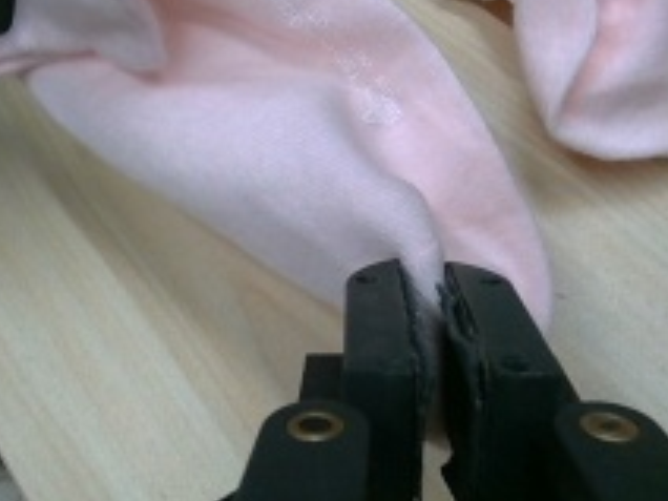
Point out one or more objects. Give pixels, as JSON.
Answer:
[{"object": "sock", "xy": [282, 121]}]

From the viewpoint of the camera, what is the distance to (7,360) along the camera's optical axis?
167mm

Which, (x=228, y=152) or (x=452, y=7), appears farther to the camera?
(x=452, y=7)

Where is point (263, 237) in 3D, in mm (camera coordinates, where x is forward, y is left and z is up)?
(118, 12, 2)

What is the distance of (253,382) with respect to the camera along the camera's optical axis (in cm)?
15.1

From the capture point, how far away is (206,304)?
0.534 feet

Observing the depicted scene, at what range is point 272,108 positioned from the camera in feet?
0.370

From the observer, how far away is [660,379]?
0.438ft

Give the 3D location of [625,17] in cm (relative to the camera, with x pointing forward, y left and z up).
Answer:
(14.3, -6.2, 4.9)

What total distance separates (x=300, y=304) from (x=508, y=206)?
58mm

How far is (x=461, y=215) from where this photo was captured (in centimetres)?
11.9

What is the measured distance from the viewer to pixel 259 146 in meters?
0.108

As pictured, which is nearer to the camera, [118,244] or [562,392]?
[562,392]

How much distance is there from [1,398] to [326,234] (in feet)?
0.339

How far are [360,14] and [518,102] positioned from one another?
0.059 meters

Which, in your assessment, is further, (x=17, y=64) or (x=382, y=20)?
(x=17, y=64)

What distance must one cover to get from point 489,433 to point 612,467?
0.015 metres

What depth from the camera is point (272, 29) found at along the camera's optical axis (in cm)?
14.5
